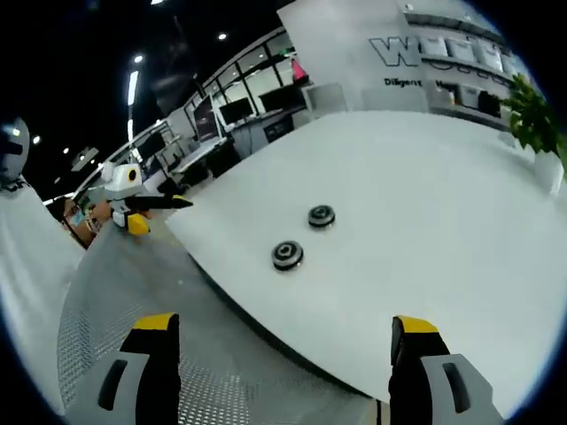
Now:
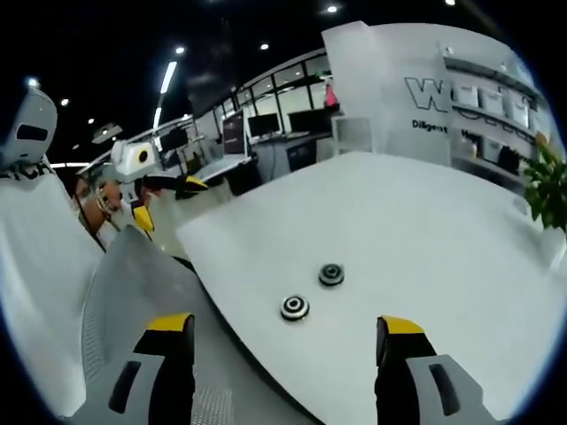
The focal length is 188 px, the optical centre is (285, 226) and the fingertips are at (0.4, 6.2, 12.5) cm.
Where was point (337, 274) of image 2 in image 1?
[327, 213]
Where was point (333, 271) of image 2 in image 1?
[322, 211]
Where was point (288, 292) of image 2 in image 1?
[278, 240]
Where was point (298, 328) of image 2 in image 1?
[293, 276]
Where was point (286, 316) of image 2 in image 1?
[279, 265]
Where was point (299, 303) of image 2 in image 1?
[291, 248]
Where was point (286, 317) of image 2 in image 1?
[279, 266]
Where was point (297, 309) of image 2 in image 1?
[289, 255]
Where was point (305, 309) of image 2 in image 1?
[298, 255]
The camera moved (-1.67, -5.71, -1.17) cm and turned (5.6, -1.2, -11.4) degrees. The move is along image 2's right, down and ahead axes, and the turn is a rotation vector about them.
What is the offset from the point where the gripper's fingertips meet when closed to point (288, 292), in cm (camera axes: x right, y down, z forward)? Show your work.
Same point in image 1: (278, 240)
Lens distortion: small
Without the rotation = (278, 240) rotated by (-5.6, 1.2, 11.4) degrees = (277, 257)
Disparity in y = 257 - 292 = -35 px
Pixels from centre = 257 - 226 = 31 px
Depth = (focal length * move down - pixels from centre * move ahead) / disparity = (188 * (-5.71) - 31 * (-1.17)) / (-35) = (-1073.48 - (-36.27)) / (-35) = -1037.21 / (-35) = 29.6 cm
Right of the camera ≈ 0.5 cm
Down from the camera ≈ 10.9 cm
From the fingertips = (right, down, depth) - fingertips = (0.5, 10.9, 29.6) - (0.4, 6.2, 12.5) = (0.1, 4.7, 17.1) cm
Between the fingers? no
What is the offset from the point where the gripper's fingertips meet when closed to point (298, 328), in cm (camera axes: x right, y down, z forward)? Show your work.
Same point in image 1: (293, 276)
Lens distortion: too large to triangulate
Estimated depth ≈ 24.1 cm
Right of the camera ≈ 1.8 cm
Down from the camera ≈ 14.5 cm
From the fingertips = (right, down, depth) - fingertips = (1.8, 14.5, 24.1) - (0.4, 6.2, 12.5) = (1.4, 8.3, 11.6) cm
Between the fingers? no
